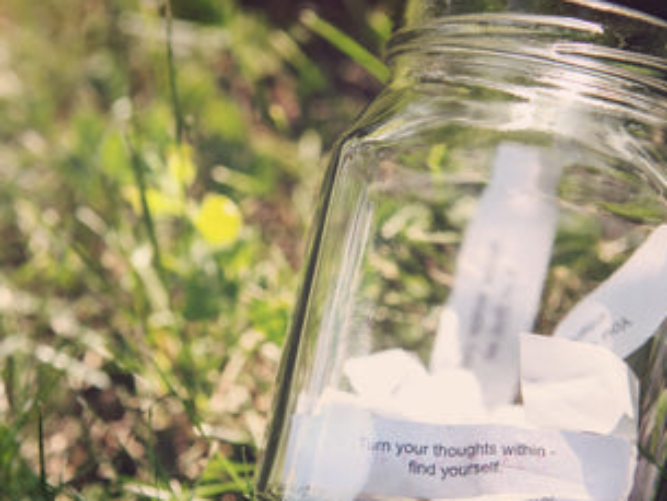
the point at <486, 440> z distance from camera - 16.0 cm
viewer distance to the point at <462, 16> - 17.0 cm
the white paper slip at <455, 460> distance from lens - 16.0 cm
